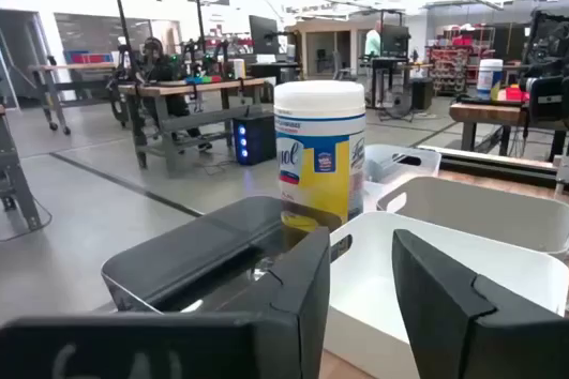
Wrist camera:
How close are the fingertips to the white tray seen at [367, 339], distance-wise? 7.1 inches
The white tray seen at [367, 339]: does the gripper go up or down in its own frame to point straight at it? down
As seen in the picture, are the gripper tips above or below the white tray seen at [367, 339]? above
